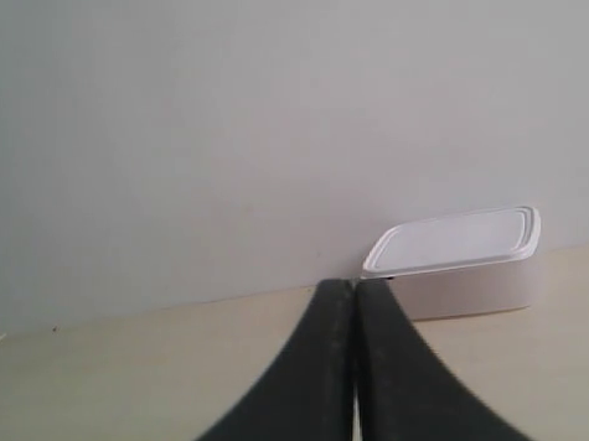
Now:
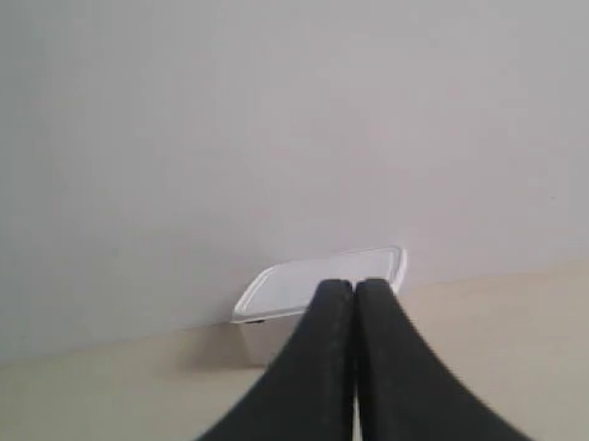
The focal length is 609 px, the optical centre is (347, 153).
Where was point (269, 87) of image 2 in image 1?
[393, 44]
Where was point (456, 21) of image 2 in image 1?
out of view
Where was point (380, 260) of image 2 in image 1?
[509, 221]
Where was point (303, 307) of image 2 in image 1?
[432, 266]
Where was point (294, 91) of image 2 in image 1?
[418, 47]
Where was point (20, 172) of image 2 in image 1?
[160, 134]
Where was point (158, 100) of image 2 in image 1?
[283, 62]
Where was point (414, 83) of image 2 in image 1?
[548, 33]
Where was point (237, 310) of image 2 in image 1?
[366, 266]
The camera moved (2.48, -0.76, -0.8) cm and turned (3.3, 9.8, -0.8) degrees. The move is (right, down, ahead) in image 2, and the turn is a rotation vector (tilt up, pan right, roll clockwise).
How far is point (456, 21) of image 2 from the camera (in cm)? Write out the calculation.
Match in image 1: out of view, so can't triangulate
Depth ≈ 69.5 cm
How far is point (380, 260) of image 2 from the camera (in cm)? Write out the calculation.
Match in image 1: (509, 221)
Lens distortion: small
Corrected for the turn = (509, 221) rotated by (-3.3, -9.8, 0.8) degrees = (401, 256)
Parallax in x = 401 − 380 = 21 px
Pixels from centre = 401 − 347 = 54 px
Depth = (focal length × move right − pixels from centre × move ahead) / parallax = (609 × 2.48 − 54 × (-0.8)) / 21 = (1510.32 − (-43.2)) / 21 = 1553.52 / 21 = 74.0 cm
